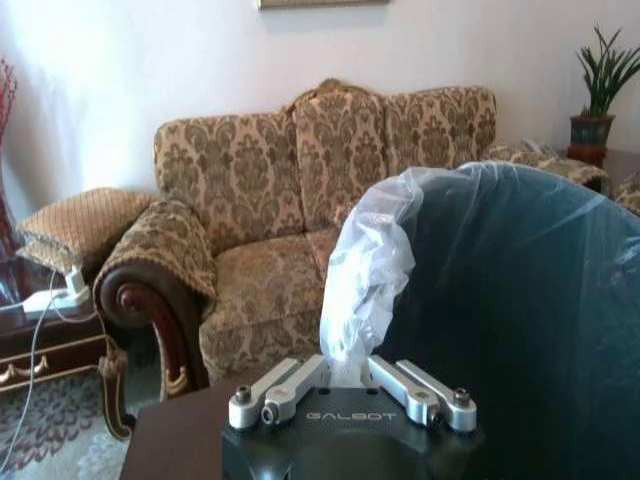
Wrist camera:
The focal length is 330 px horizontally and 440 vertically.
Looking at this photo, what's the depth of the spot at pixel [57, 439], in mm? Around 1452 millimeters.
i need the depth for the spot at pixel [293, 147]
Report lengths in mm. Around 1828 millimeters.
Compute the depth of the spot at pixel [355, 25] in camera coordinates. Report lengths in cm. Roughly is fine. Around 202 centimeters.
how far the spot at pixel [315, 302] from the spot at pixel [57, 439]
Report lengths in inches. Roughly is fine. Around 50 inches.
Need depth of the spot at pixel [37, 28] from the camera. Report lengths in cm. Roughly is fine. Around 164 centimeters.
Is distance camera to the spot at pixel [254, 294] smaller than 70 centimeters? No.
